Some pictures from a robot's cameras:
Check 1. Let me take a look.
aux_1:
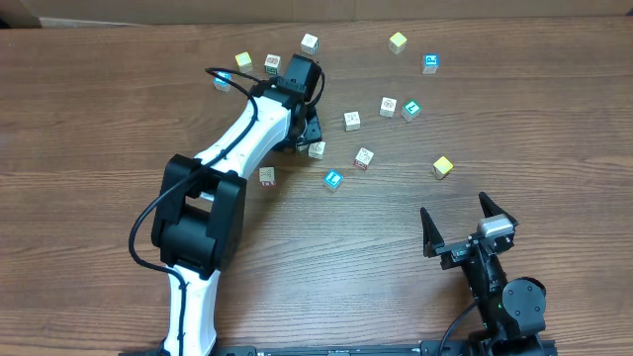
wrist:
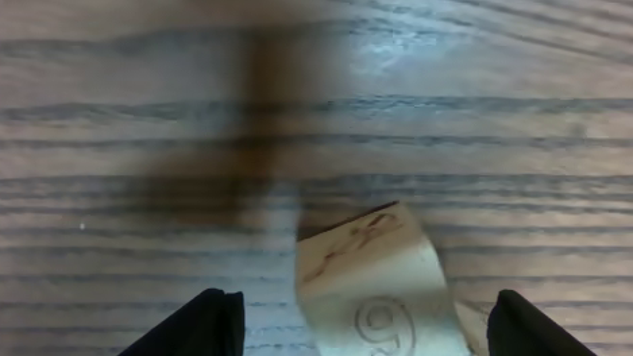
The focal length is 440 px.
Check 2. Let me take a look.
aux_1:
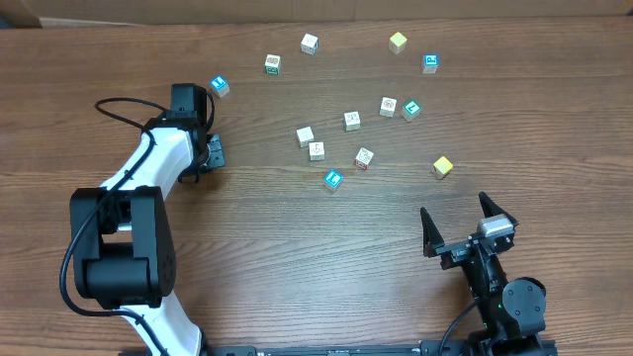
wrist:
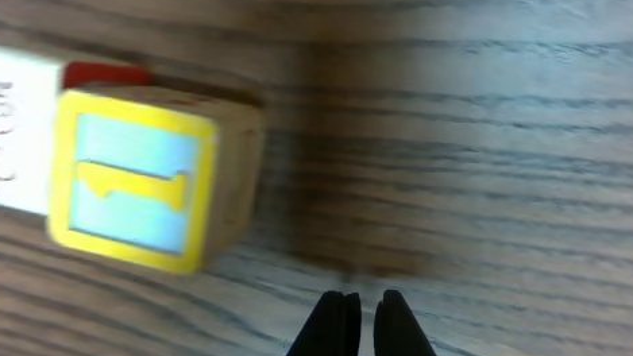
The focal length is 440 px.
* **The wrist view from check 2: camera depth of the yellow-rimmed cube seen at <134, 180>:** 8.1 cm
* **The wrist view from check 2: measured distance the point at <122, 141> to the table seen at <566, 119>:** 9.2 cm
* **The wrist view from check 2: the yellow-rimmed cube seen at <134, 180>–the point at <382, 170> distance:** 5.3 cm
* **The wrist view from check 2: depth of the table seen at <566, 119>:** 9.4 cm
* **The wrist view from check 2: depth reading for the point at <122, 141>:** 8.0 cm
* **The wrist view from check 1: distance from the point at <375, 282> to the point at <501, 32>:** 7.1 cm
